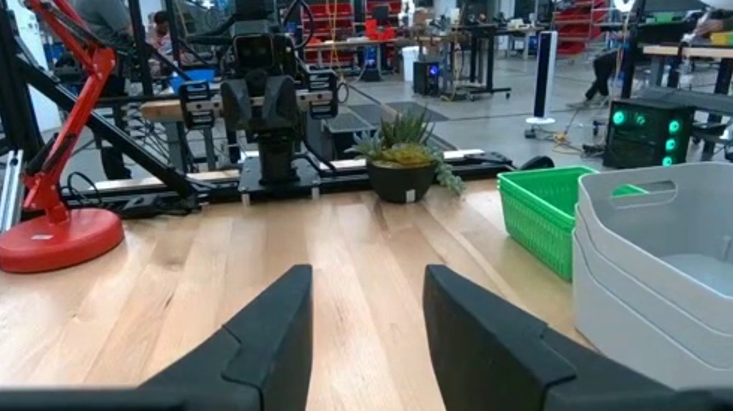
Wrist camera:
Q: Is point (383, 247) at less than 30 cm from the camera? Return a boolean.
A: False
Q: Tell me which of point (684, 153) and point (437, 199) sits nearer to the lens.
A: point (437, 199)
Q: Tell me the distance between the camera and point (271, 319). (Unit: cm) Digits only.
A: 7.7
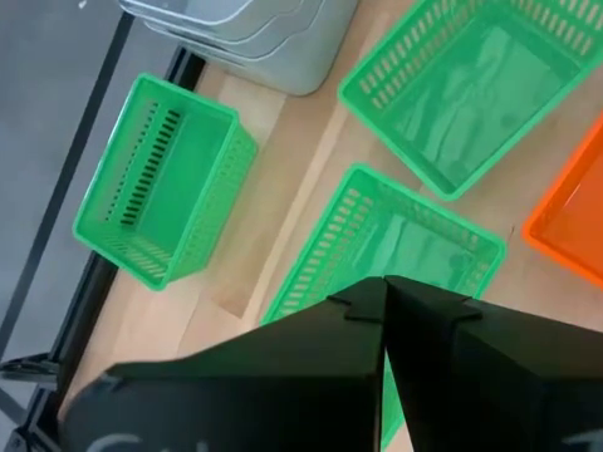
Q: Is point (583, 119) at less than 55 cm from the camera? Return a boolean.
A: True
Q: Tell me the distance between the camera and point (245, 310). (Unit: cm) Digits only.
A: 35.8
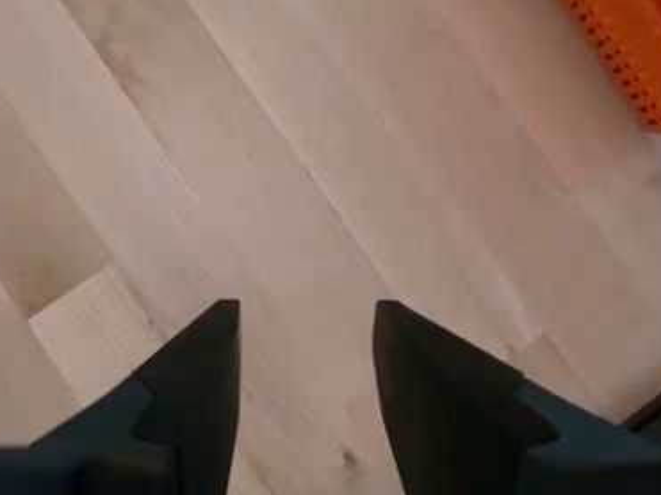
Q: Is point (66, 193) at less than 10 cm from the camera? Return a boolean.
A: False
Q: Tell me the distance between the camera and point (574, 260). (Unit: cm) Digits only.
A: 27.9
